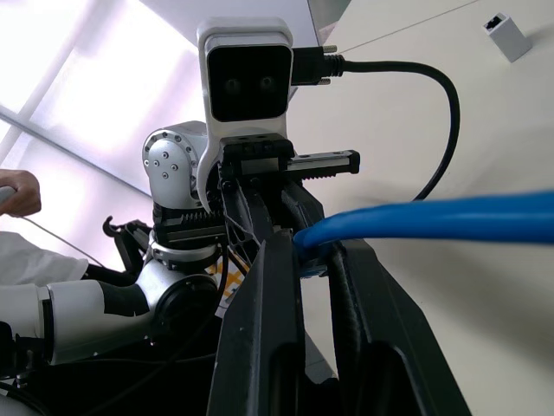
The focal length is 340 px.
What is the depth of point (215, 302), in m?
0.324
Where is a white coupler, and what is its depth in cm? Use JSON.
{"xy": [506, 37], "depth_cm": 26.6}
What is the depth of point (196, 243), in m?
0.299
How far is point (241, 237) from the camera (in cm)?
15.2
